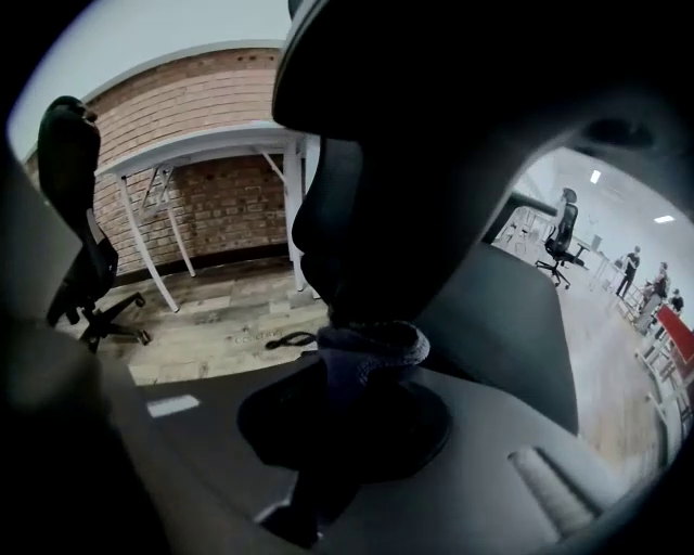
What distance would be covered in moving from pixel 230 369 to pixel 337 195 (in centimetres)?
65.9

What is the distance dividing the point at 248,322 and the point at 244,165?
0.88m

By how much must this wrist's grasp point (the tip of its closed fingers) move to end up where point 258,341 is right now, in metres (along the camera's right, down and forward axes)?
(-0.359, 0.202, 0.471)

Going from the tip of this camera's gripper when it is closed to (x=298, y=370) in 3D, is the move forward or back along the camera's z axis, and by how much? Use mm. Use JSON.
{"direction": "back", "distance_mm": 32}

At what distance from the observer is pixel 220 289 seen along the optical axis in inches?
30.97

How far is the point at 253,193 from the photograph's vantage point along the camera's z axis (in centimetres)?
85.2

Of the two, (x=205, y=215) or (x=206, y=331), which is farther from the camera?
(x=205, y=215)

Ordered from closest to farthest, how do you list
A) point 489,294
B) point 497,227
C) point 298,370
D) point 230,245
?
1. point 298,370
2. point 489,294
3. point 497,227
4. point 230,245

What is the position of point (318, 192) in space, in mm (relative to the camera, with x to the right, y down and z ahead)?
(-51, -136, 238)

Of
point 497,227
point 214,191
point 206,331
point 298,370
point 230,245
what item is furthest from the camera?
point 230,245

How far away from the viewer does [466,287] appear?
23.4cm

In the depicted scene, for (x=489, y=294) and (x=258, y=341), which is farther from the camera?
(x=258, y=341)

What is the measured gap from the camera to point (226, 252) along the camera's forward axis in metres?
0.95

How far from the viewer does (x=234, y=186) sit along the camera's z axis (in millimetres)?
783

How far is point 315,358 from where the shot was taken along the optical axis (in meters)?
0.09

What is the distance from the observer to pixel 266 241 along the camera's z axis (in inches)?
41.34

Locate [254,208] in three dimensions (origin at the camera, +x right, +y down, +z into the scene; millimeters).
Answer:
(-610, -443, 904)

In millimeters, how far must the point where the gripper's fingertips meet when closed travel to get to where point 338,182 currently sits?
239

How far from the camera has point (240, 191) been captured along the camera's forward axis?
811 millimetres

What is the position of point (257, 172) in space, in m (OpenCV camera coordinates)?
(-0.555, -0.631, 0.799)

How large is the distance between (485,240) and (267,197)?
1129 millimetres

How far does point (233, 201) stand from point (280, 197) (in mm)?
295

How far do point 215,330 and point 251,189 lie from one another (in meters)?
0.81

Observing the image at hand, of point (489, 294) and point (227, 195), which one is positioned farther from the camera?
point (227, 195)

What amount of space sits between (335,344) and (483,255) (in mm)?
441

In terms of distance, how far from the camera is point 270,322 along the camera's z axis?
659 millimetres

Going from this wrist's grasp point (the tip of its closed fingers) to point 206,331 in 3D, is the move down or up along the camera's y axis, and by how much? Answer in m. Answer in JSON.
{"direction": "down", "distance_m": 0.182}
